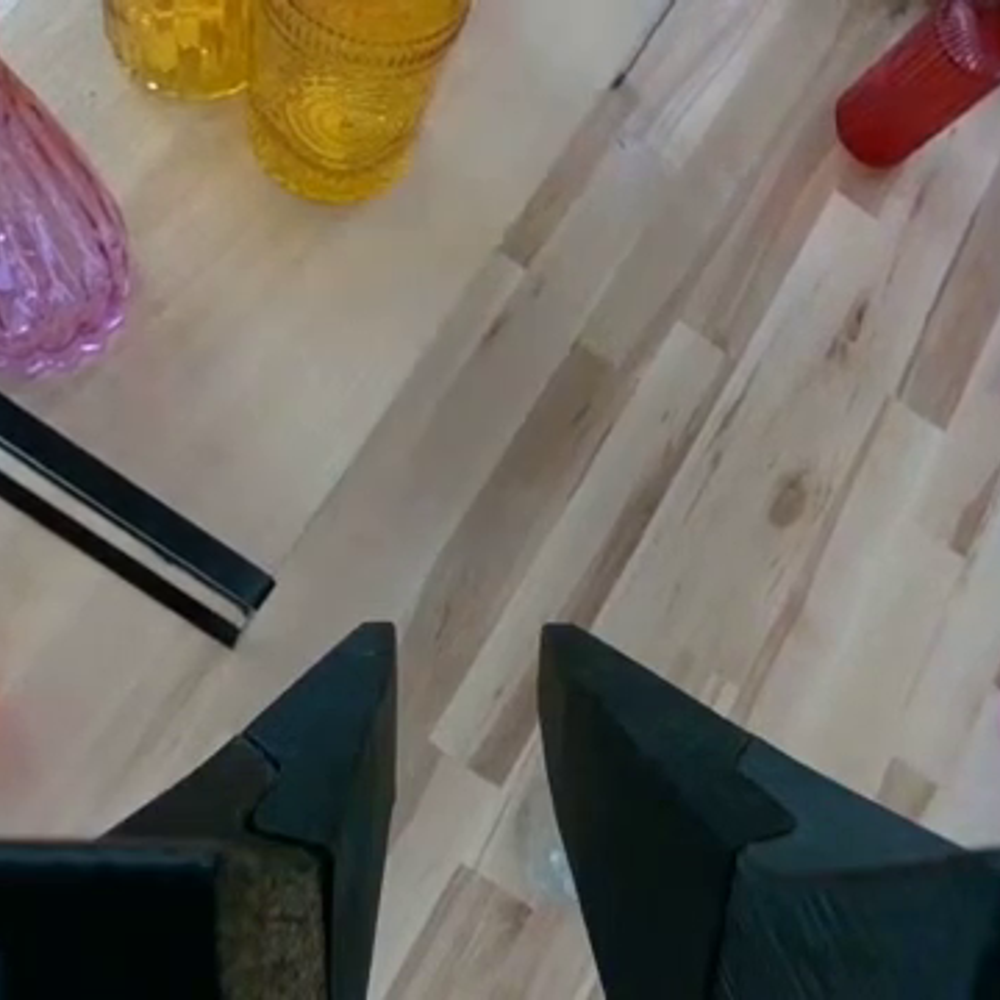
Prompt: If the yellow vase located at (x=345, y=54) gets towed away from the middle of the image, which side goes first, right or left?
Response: left

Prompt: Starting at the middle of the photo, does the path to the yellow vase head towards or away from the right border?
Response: away from

